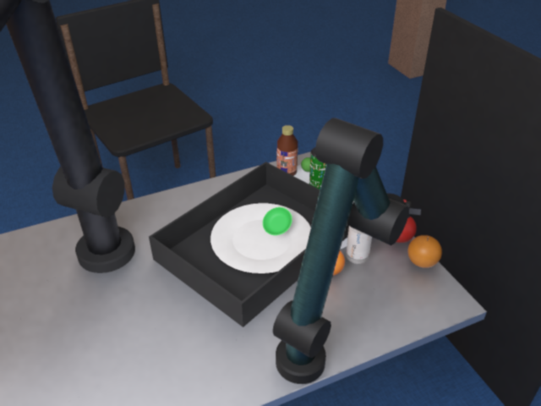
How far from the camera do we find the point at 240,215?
1412 millimetres

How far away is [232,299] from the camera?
1127 millimetres

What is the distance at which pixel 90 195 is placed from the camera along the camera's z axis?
3.749 ft

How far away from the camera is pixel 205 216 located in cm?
138.3

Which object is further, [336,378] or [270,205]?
[270,205]

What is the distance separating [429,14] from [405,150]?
96.8 cm

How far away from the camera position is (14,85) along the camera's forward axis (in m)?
3.468

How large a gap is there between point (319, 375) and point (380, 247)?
401 mm

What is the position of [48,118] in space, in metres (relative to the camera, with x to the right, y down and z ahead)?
(-0.417, -0.158, 1.030)

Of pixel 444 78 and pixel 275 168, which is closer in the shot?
pixel 275 168

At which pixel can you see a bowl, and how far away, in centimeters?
[277,221], 138.2 centimeters

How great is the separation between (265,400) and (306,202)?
571mm

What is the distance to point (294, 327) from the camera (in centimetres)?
98.4

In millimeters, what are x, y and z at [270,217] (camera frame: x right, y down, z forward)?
(1, 37, 1390)

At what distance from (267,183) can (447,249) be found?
0.692 metres

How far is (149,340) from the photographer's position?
1131 mm

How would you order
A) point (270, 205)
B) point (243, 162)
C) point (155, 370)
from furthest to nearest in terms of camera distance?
1. point (243, 162)
2. point (270, 205)
3. point (155, 370)

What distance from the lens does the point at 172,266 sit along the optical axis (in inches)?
49.28
